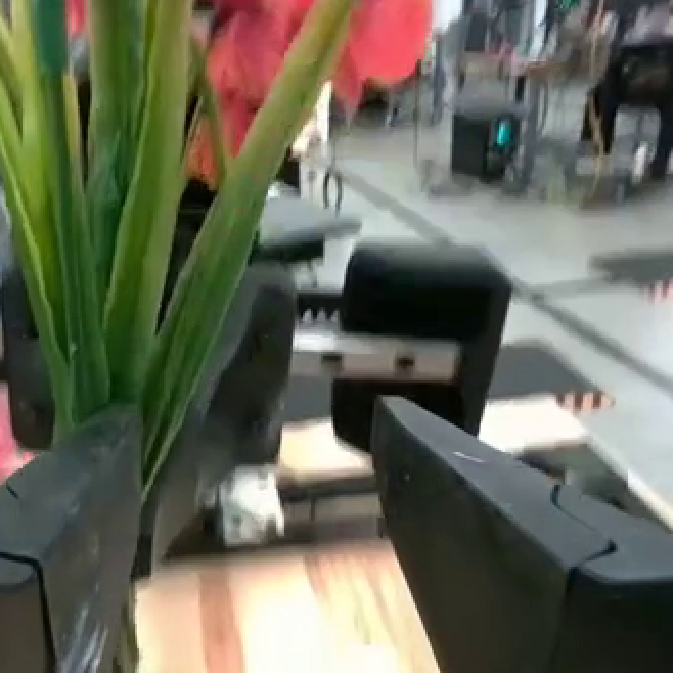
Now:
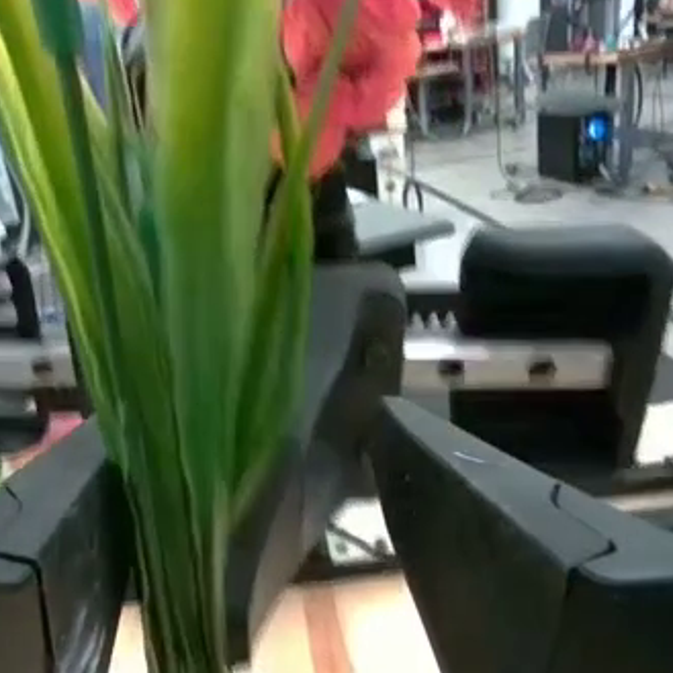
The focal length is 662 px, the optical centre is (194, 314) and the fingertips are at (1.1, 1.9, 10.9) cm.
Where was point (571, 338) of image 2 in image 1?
[431, 338]
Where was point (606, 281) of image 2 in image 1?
[460, 292]
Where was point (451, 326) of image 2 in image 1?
[335, 322]
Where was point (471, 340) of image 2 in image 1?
[350, 336]
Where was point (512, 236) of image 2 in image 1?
[389, 249]
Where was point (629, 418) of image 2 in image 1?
[470, 408]
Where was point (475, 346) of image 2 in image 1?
[353, 341]
